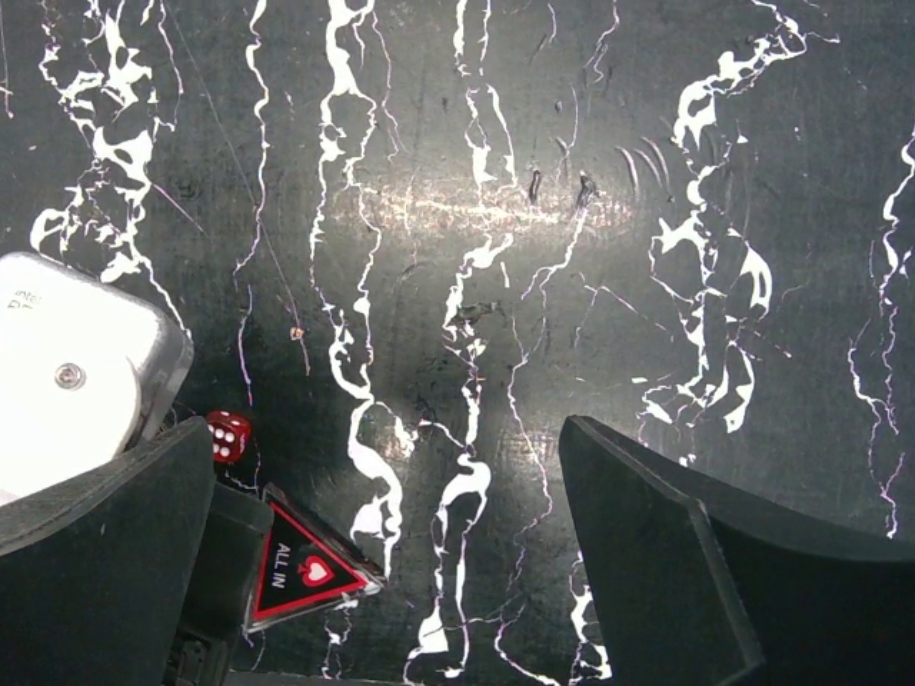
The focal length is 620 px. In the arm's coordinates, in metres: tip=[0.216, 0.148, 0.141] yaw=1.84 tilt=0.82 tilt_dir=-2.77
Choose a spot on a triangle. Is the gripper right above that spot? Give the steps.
Triangle: at (316, 572)
Where the gripper would land: (405, 371)
Gap right in the image ~ -0.040 m
Gap up in the image ~ -0.091 m
Image right, in the arm's axes = (cos(yaw), sin(yaw)) = (cos(1.84), sin(1.84)) = (-0.266, 0.964)
Image up, in the arm's axes = (-sin(yaw), cos(yaw)) = (-0.964, -0.266)
Move = gap right * image right + gap up * image up = -0.040 * (-0.266, 0.964) + (-0.091) * (-0.964, -0.266) = (0.098, -0.014) m
New position = tip + move = (0.216, 0.148) + (0.098, -0.014) = (0.314, 0.134) m
Length of the move = sqrt(0.098**2 + (-0.014)**2) = 0.099 m
Lined up (within 0.02 m)? 0.099 >= 0.02, so no
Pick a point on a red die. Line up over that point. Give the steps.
Red die: at (228, 425)
Where the gripper would land: (405, 371)
Gap right in the image ~ -0.075 m
Gap up in the image ~ -0.022 m
Image right, in the arm's axes = (cos(yaw), sin(yaw)) = (cos(1.84), sin(1.84)) = (-0.266, 0.964)
Image up, in the arm's axes = (-sin(yaw), cos(yaw)) = (-0.964, -0.266)
Move = gap right * image right + gap up * image up = -0.075 * (-0.266, 0.964) + (-0.022) * (-0.964, -0.266) = (0.041, -0.066) m
New position = tip + move = (0.216, 0.148) + (0.041, -0.066) = (0.257, 0.082) m
Length of the move = sqrt(0.041**2 + (-0.066)**2) = 0.078 m
Lined up to begin with (within 0.02 m)? 0.078 >= 0.02, so no
